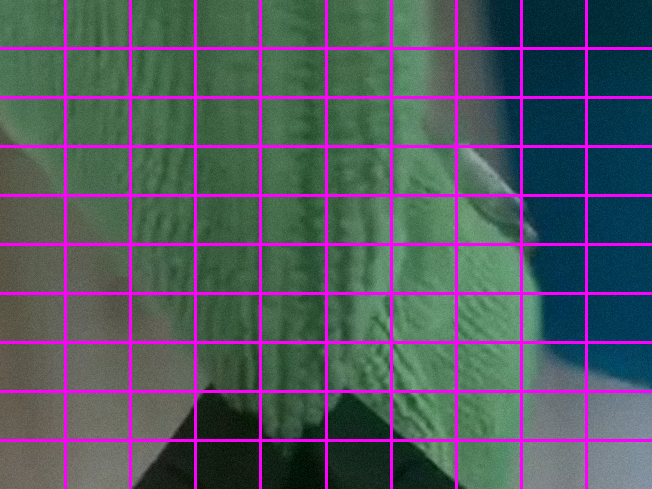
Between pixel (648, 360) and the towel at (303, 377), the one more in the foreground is the towel at (303, 377).
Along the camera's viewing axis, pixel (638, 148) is 20 centimeters out.
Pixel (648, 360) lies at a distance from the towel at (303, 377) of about 14 centimeters.
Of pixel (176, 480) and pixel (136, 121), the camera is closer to pixel (176, 480).
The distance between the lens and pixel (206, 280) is 10 centimeters.
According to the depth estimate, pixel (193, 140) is 10 centimeters from the camera.
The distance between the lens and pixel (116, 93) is 10 centimeters.
